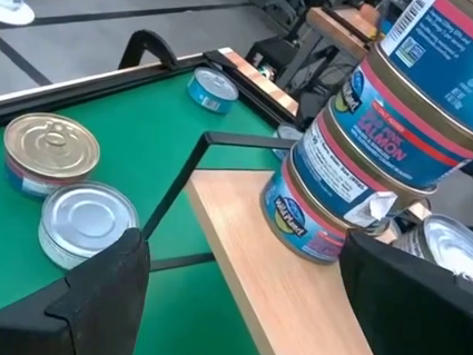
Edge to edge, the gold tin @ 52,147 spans 9 cm.
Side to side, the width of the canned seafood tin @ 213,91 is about 8 cm.
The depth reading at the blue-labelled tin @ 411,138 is 18 cm.
